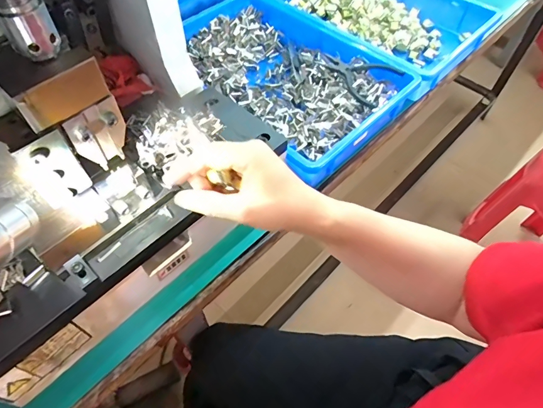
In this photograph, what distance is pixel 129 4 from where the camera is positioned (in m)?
0.421

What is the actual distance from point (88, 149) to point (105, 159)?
0.063ft

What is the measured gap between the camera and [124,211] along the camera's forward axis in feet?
1.133

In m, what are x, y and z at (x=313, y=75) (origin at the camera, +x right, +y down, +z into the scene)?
(0.065, -0.202, 0.591)

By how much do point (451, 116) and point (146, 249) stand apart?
1415mm

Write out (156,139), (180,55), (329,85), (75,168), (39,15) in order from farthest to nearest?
1. (329,85)
2. (180,55)
3. (156,139)
4. (75,168)
5. (39,15)

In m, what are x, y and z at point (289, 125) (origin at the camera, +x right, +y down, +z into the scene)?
(0.024, -0.111, 0.533)

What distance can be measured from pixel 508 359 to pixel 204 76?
0.520m

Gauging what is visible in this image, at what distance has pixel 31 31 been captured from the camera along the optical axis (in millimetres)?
224

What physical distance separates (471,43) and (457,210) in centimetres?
79.8

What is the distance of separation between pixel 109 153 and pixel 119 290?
0.145 metres

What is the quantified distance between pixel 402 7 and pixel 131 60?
0.514 metres

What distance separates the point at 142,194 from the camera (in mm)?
354

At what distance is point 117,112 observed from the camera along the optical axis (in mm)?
278

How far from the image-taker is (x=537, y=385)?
0.735 ft

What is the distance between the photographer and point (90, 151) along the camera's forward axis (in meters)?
0.281

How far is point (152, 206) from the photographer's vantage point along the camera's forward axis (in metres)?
0.370

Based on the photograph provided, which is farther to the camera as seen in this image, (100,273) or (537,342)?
(100,273)

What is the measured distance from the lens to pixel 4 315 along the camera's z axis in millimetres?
314

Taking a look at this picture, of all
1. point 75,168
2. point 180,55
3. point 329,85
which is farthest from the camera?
point 329,85

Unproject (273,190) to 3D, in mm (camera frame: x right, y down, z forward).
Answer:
(1, -11, 308)

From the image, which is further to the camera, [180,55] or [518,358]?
[180,55]

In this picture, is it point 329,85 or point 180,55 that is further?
point 329,85
